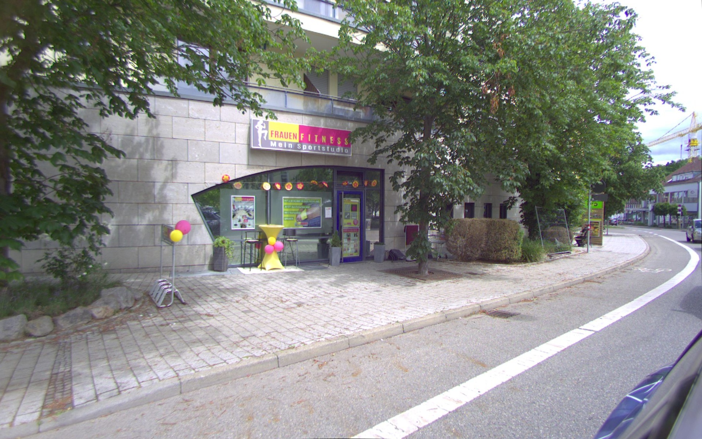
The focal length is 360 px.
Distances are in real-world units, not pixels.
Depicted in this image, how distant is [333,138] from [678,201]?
7037cm

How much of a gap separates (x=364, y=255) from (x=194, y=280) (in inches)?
213

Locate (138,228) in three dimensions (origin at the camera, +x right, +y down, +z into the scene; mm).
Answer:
(-4983, 300, 8679)

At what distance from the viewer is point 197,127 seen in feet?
29.9

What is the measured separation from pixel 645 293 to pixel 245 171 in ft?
30.9

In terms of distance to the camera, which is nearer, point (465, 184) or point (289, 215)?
point (465, 184)

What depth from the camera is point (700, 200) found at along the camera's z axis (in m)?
56.7

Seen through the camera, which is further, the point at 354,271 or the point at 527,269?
the point at 527,269

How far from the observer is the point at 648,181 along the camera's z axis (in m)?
30.0

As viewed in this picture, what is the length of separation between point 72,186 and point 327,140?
6.44 metres

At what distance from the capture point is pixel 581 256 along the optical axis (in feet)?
45.7

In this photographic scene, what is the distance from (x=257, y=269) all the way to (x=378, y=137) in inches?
195

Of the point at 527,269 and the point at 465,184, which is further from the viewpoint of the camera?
the point at 527,269

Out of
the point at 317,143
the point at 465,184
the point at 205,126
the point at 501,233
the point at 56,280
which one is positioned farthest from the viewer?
the point at 501,233

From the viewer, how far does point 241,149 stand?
378 inches

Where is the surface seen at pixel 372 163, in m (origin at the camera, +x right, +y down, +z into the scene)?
(0.83, -1.59, 11.57)

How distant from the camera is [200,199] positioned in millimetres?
9349

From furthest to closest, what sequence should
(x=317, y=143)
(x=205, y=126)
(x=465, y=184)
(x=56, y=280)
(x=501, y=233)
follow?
(x=501, y=233), (x=317, y=143), (x=205, y=126), (x=465, y=184), (x=56, y=280)

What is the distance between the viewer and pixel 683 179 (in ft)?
206

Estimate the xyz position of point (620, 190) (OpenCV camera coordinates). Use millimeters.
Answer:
(23225, -2060, 30770)

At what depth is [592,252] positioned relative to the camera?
15424mm

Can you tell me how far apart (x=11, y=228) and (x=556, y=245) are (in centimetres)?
1610

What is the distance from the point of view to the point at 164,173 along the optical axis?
886cm
